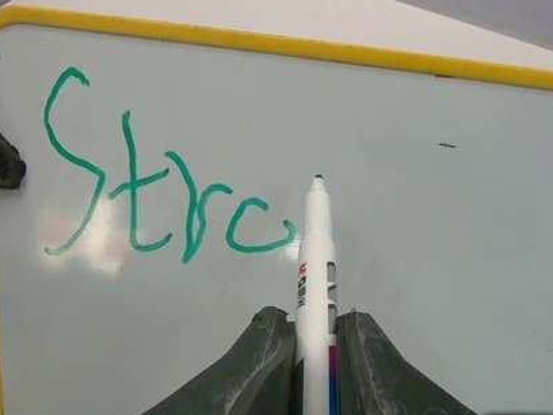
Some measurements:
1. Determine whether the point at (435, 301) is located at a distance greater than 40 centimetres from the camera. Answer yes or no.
no
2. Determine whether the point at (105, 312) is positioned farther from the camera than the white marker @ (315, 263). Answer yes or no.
yes
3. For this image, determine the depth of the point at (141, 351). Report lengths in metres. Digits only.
0.237
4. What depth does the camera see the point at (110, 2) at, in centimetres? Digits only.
69.1
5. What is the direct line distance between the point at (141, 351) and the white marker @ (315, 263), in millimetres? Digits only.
122
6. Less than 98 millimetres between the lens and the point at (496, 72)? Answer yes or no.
no
